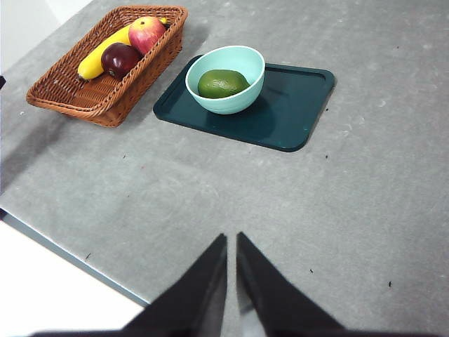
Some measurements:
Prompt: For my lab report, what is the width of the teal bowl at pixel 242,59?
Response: 11.8 centimetres

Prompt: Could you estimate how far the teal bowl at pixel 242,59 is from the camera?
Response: 49.9 centimetres

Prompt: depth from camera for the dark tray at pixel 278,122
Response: 45.9 centimetres

